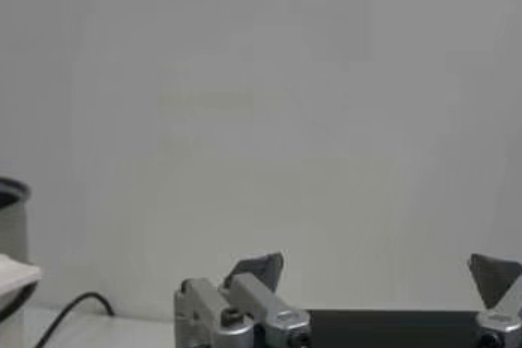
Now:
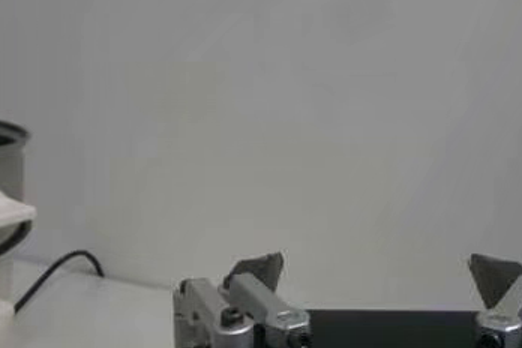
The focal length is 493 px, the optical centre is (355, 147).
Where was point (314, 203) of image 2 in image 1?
[316, 228]
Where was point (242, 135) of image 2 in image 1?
[239, 167]
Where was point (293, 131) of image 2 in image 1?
[289, 158]
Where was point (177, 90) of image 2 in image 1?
[172, 127]
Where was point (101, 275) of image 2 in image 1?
[111, 314]
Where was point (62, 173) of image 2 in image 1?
[65, 217]
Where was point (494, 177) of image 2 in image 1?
[491, 189]
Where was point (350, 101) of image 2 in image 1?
[343, 125]
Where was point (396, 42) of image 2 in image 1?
[383, 64]
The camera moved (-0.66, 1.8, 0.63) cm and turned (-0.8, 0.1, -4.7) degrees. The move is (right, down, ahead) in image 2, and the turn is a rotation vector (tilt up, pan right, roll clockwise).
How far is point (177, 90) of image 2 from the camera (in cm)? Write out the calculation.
Same point in image 1: (172, 127)
Lens distortion: small
With the camera's turn undone = (172, 127) rotated by (0.8, -0.1, 4.7) degrees = (173, 105)
Shift in y = 105 − 90 = 15 px
Pixels from centre = 105 − 147 = -42 px
Depth = (focal length × move down − pixels from centre × move ahead) / shift = (493 × 1.8 − (-42) × 0.63) / 15 = (887.4 − (-26.46)) / 15 = 913.86 / 15 = 60.9 cm
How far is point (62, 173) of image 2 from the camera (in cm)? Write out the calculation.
Same point in image 1: (65, 217)
Lens distortion: small
With the camera's turn undone = (65, 217) rotated by (0.8, -0.1, 4.7) degrees = (60, 186)
Shift in y = 186 − 173 = 13 px
Pixels from centre = 186 − 147 = 39 px
Depth = (focal length × move down − pixels from centre × move ahead) / shift = (493 × 1.8 − 39 × 0.63) / 13 = (887.4 − 24.57) / 13 = 862.83 / 13 = 66.4 cm
